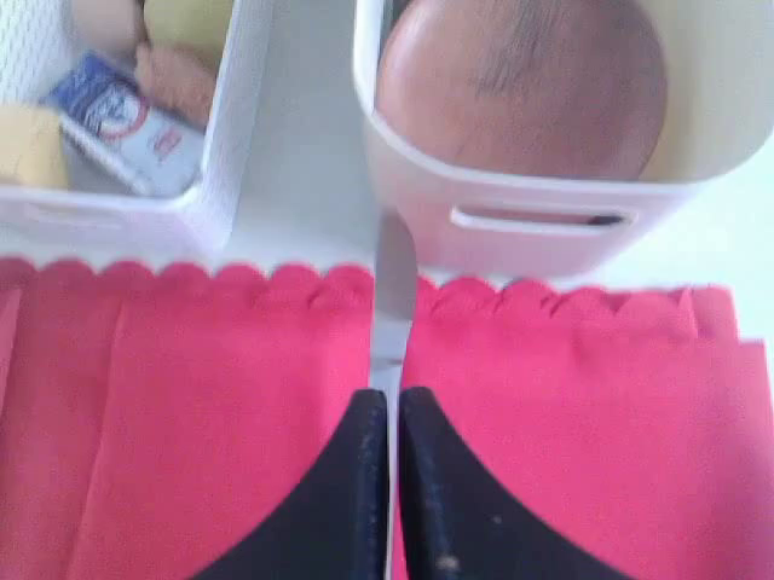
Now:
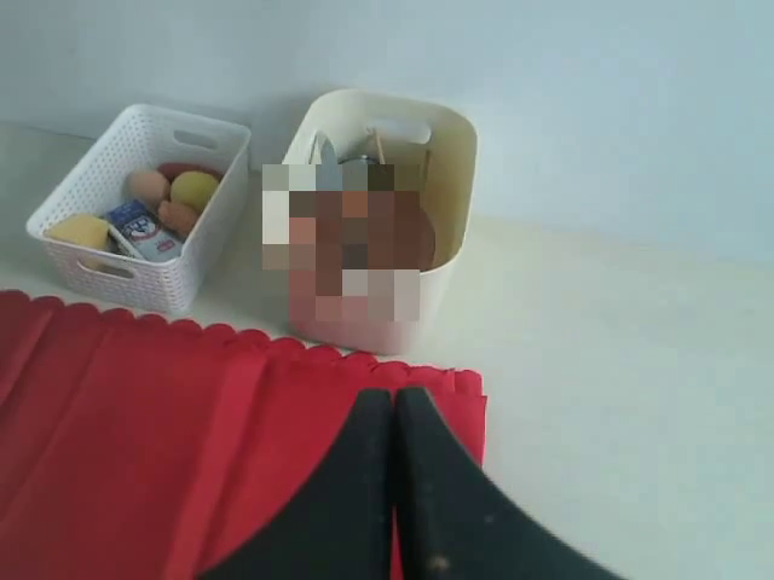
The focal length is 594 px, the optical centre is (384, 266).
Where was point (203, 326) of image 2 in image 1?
[267, 273]
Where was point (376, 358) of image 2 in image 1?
[552, 285]
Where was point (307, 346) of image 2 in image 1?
[438, 282]
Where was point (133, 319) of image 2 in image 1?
[152, 278]
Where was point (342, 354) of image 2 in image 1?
[496, 288]
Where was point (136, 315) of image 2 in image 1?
[154, 270]
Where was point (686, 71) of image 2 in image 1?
out of view
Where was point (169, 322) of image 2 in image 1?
[211, 272]
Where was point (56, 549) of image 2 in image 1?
out of view
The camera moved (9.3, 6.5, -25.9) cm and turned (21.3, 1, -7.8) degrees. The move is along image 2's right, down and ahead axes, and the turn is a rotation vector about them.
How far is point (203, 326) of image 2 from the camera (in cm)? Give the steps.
Match in image 1: (267, 273)
Lens distortion: small
With the camera's turn undone = (267, 273) rotated by (-21.3, -1, 7.8) degrees = (231, 487)
Disparity in y = 487 − 326 = 161 px
Pixels from centre = 487 − 266 = 221 px
Depth = (focal length × move down − pixels from centre × move ahead) / disparity = (594 × 6.5 − 221 × (-25.9)) / 161 = (3861 − (-5723.9)) / 161 = 9584.9 / 161 = 59.5 cm
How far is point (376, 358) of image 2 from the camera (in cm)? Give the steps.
Match in image 1: (552, 285)
Lens distortion: small
With the camera's turn undone = (552, 285) rotated by (-21.3, -1, 7.8) degrees = (536, 544)
Disparity in y = 544 − 358 = 186 px
Pixels from centre = 544 − 266 = 278 px
Depth = (focal length × move down − pixels from centre × move ahead) / disparity = (594 × 6.5 − 278 × (-25.9)) / 186 = (3861 − (-7200.2)) / 186 = 11061.2 / 186 = 59.5 cm
